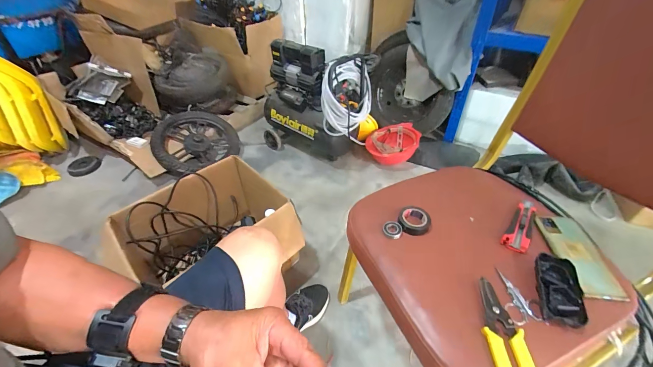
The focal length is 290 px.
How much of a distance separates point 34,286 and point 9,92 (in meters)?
1.498

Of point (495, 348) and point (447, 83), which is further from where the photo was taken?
point (447, 83)

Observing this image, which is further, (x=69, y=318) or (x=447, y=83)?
(x=447, y=83)

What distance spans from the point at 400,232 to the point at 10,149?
1.705 metres

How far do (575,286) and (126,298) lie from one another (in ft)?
1.889

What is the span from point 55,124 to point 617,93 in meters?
2.050

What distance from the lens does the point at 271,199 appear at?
95.8 cm

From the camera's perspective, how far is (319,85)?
118.6 cm

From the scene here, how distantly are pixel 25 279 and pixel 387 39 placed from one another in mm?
1635

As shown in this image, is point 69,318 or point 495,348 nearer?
point 69,318

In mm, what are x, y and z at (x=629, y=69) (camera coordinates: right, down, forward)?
(678, -254, 648)

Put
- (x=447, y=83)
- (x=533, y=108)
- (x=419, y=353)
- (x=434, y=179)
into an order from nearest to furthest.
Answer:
(x=419, y=353), (x=434, y=179), (x=533, y=108), (x=447, y=83)

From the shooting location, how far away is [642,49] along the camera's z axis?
2.015 ft

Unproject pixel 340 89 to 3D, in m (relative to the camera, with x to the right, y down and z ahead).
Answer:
(0.054, -0.375, 1.151)

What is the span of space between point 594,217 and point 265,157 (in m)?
1.386

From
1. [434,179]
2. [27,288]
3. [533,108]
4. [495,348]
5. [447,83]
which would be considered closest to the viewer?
[27,288]

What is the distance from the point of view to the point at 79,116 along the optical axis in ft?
4.086

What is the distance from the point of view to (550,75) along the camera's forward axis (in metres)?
0.670

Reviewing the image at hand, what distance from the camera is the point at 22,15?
1358 millimetres

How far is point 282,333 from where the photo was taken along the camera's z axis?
0.839 ft

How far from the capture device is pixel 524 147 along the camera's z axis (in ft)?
4.137

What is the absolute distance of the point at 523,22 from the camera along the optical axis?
1080 millimetres

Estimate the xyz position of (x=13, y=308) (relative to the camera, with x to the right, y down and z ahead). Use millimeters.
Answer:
(-282, 113, 261)
